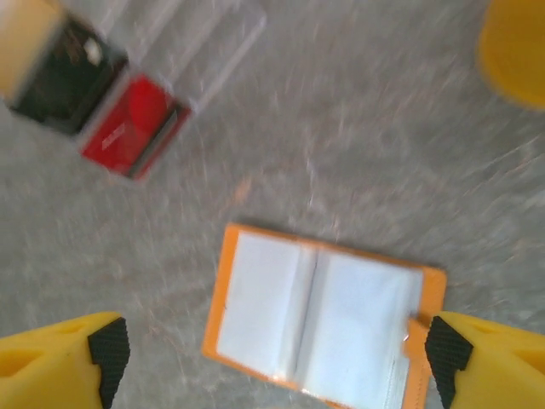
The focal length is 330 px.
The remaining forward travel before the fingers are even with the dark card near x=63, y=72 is 22 centimetres.
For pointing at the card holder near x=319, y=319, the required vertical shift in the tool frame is down.
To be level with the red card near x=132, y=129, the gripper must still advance 22 centimetres.
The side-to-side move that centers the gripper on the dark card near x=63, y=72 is 17 centimetres to the left.
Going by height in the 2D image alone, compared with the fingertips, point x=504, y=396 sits lower.
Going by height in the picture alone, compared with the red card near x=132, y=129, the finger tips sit lower.
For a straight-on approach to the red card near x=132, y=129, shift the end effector 13 centimetres to the left and 0 centimetres up.
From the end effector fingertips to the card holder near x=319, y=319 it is 14 centimetres.
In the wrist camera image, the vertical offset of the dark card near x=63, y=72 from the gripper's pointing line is 5 centimetres up.
